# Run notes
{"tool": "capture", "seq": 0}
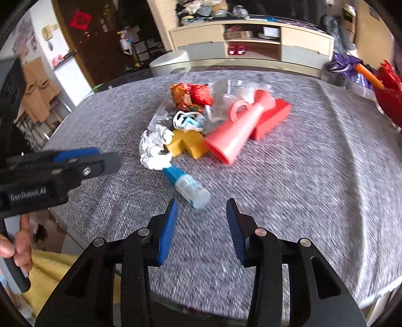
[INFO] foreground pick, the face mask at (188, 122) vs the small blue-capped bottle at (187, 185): The small blue-capped bottle
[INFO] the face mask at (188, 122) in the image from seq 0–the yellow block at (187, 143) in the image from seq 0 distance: 2cm
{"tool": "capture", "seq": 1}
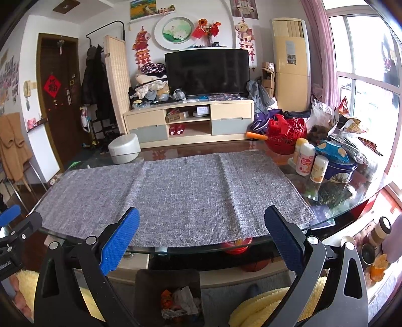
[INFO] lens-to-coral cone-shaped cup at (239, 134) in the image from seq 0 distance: 14cm
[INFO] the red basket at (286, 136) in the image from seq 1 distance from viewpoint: 52cm
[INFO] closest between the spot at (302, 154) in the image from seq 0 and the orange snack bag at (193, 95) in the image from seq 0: The spot at (302, 154) in the image from seq 0
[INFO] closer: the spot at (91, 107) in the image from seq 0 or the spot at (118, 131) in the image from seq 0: The spot at (118, 131) in the image from seq 0
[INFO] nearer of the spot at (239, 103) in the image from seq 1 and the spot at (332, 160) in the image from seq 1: The spot at (332, 160) in the image from seq 1
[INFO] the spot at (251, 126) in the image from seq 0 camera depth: 15cm
